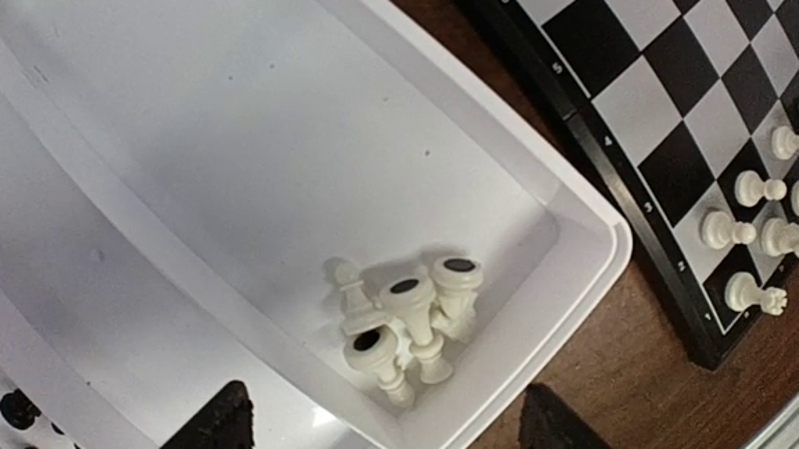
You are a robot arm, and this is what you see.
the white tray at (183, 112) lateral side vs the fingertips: left
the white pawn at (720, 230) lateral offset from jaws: 14 centimetres right
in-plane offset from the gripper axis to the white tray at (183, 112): 7 centimetres left; 4 centimetres up
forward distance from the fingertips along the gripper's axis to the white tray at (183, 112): 9 centimetres
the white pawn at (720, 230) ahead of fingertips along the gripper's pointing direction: 7 centimetres
